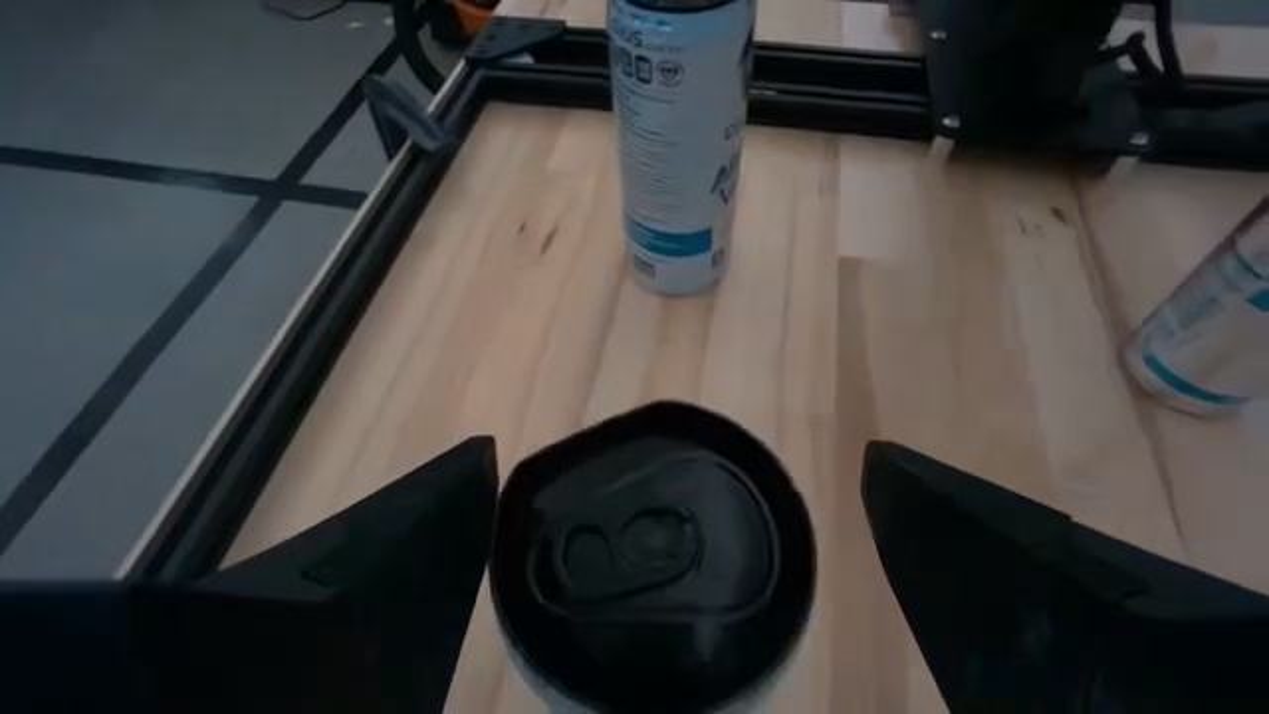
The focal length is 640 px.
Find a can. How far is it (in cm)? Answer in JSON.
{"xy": [681, 40], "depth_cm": 22.9}
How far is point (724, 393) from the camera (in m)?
0.31
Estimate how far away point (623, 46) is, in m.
0.24
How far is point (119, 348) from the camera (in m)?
1.42
